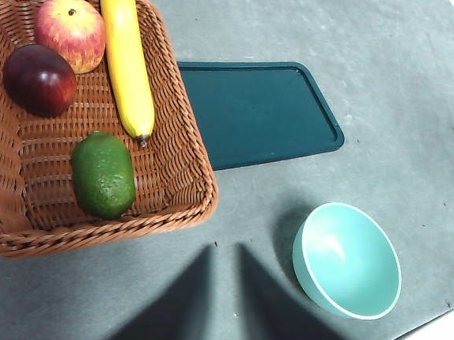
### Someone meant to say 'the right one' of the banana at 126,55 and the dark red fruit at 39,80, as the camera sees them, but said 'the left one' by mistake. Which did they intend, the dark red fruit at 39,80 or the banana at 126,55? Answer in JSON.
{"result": "the banana"}

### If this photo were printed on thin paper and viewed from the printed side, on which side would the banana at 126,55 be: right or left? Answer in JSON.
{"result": "left"}

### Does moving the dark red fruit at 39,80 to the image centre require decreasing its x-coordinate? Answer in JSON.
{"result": "no"}

